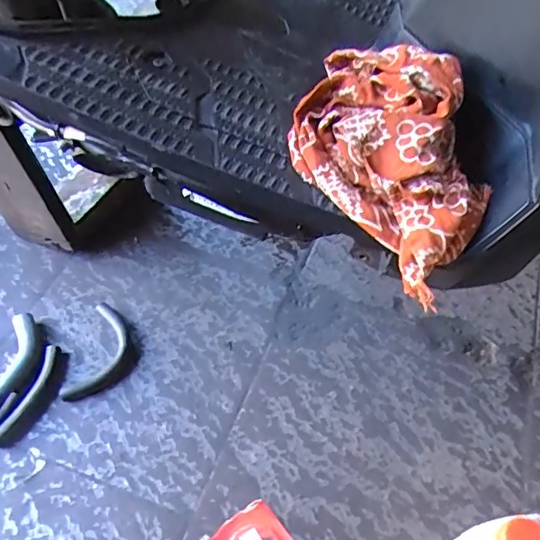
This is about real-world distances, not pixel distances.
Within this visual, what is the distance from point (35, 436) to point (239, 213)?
0.349 metres

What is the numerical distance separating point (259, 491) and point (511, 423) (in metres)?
0.280

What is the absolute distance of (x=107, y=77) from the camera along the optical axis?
39.8 cm

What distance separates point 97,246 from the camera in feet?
2.416

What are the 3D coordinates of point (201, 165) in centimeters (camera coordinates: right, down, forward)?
(-4.8, -7.4, 37.4)

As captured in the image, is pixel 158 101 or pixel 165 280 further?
pixel 165 280

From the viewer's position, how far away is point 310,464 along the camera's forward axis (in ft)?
1.790

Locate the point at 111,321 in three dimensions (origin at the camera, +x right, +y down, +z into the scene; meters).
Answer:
(-0.193, 0.063, 0.645)

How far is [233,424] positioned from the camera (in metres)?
0.569

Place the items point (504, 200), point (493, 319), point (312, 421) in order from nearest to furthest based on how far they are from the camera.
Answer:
point (504, 200) < point (312, 421) < point (493, 319)

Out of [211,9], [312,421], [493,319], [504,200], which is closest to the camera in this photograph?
[504,200]

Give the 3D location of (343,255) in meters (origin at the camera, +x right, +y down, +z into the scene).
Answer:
(0.101, -0.021, 0.724)

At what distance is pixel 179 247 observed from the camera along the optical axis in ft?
2.410

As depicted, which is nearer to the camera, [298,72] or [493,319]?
[298,72]

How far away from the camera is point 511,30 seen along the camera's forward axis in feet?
1.186

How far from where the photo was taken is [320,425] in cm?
57.0

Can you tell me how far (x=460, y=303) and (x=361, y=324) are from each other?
0.132 meters

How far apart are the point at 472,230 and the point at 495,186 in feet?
0.144

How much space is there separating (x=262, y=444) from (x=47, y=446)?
228 millimetres

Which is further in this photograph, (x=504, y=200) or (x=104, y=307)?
(x=104, y=307)

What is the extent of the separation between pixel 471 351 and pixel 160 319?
38.0cm

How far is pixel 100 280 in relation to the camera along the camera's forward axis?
2.307ft

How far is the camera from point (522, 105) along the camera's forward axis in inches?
14.94
